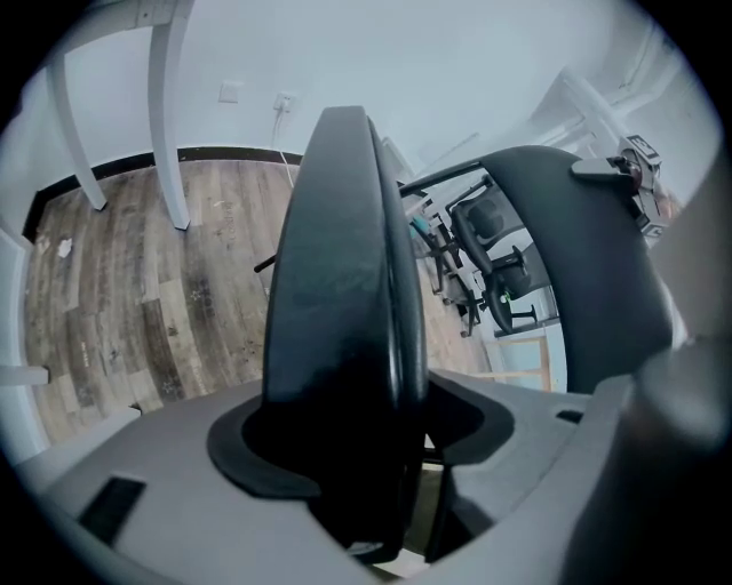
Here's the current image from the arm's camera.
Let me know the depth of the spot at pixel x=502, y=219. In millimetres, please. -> 1218 millimetres.
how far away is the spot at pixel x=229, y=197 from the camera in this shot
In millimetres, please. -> 643 millimetres.
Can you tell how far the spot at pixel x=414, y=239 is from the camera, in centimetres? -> 150 centimetres.
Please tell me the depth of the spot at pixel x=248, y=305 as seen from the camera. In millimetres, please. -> 598 millimetres.
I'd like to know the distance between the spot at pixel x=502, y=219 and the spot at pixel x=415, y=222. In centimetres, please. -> 81 centimetres.
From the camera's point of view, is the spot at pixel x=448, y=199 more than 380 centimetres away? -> No.
